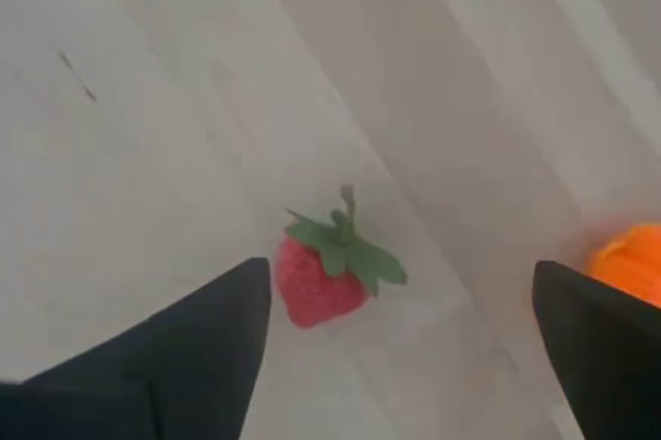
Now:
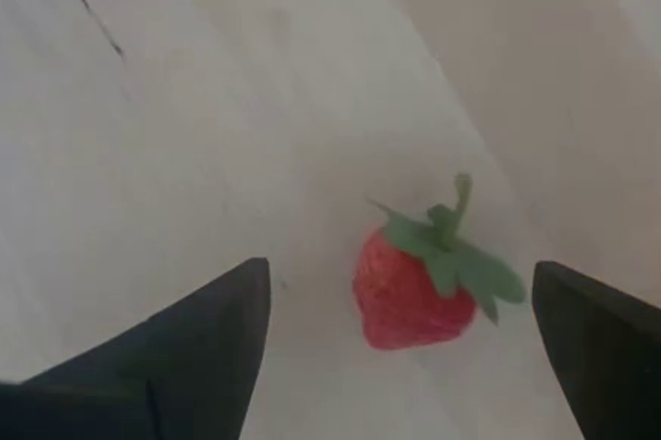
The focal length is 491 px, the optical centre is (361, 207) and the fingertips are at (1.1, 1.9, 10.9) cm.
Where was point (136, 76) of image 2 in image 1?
[106, 118]
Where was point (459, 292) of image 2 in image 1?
[348, 276]
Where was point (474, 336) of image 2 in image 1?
[366, 310]
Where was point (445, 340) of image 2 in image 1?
[346, 315]
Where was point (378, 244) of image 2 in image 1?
[290, 242]
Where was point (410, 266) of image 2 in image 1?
[312, 257]
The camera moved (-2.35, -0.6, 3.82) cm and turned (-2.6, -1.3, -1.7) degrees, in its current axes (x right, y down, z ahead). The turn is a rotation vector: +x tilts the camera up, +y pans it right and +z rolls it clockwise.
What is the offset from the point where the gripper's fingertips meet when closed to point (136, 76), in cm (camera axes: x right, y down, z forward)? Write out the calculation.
Same point in image 1: (106, 118)
Lens distortion: small, but there's too little parallax to triangulate reliably
Depth ≈ 13.8 cm
Right of the camera = (x − centre x) × depth ÷ focal length = (136 − 361) × 13.8 ÷ 491 = -6.3 cm
Down from the camera = (y − centre y) × depth ÷ focal length = (76 − 207) × 13.8 ÷ 491 = -3.7 cm
From the fingertips = (right, down, depth) − fingertips = (-6.3, -3.7, 13.8) − (1.1, 1.9, 10.9) = (-7.4, -5.6, 2.9) cm
Between the fingers? no
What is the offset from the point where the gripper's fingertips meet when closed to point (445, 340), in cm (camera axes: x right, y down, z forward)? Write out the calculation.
Same point in image 1: (346, 315)
Lens distortion: small
Without the rotation = (346, 315) rotated by (2.6, 1.3, 1.7) degrees = (354, 291)
Parallax in x = 354 − 445 = -91 px
Pixels from centre = 354 − 361 = -7 px
Depth = (focal length × move right − pixels from centre × move ahead) ÷ parallax = (491 × (-2.35) − (-7) × 3.82) ÷ (-91) = (-1153.85 − (-26.74)) ÷ (-91) = -1127.11 ÷ (-91) = 12.4 cm
Right of the camera = (x − centre x) × depth ÷ focal length = (445 − 361) × 12.4 ÷ 491 = 2.1 cm
Down from the camera = (y − centre y) × depth ÷ focal length = (340 − 207) × 12.4 ÷ 491 = 3.4 cm
From the fingertips = (right, down, depth) − fingertips = (2.1, 3.4, 12.4) − (1.1, 1.9, 10.9) = (1.0, 1.5, 1.5) cm
Between the fingers? no
